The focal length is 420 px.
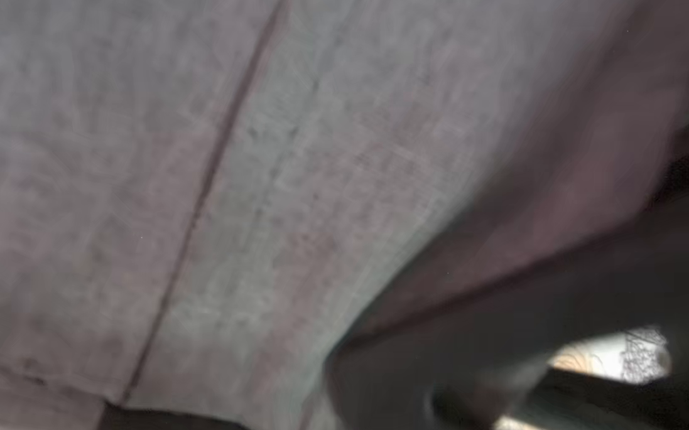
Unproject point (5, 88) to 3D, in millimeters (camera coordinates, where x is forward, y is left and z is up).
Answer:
(50, 43, 15)

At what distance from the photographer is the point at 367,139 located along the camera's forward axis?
0.06m

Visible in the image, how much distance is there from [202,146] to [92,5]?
0.02 metres

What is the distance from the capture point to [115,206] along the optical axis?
0.187 feet

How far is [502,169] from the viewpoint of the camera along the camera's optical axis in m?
0.07

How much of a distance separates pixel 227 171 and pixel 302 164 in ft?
0.04

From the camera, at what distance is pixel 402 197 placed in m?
0.07

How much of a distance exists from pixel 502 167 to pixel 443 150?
1.0cm

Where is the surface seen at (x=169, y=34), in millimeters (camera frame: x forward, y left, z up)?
(53, 22, 21)

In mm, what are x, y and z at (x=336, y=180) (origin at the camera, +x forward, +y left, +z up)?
(62, 2, 4)

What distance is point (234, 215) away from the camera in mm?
61

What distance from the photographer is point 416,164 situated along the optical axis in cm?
6.4

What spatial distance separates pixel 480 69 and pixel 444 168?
0.52 inches

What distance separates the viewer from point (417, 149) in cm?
6.4

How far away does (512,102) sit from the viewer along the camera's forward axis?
67mm

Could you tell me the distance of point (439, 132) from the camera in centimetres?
6.4
